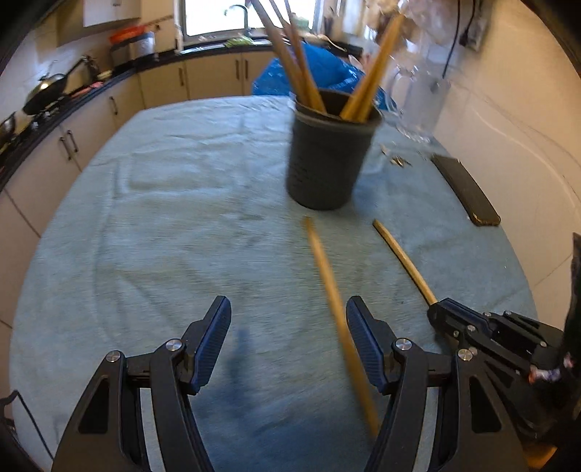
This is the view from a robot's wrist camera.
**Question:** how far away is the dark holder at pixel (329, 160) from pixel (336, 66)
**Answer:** About 67.3 centimetres.

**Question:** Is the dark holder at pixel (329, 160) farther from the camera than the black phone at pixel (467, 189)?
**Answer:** No.

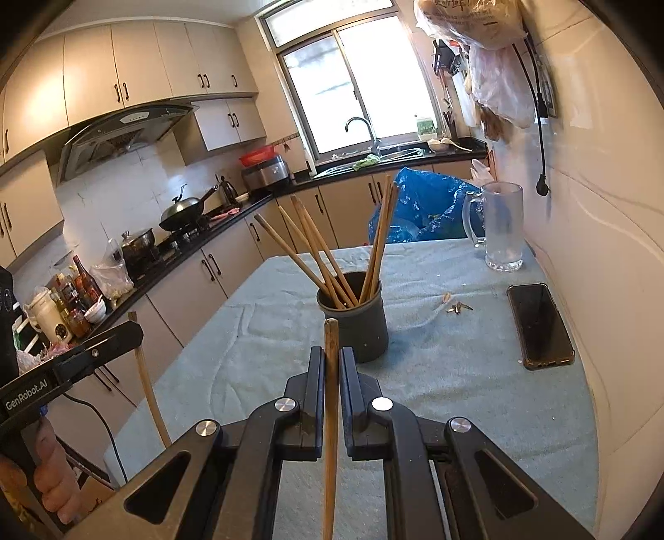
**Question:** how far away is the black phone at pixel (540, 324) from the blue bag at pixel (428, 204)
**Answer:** About 60.3 centimetres.

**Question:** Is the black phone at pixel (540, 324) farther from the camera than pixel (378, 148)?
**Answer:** No.

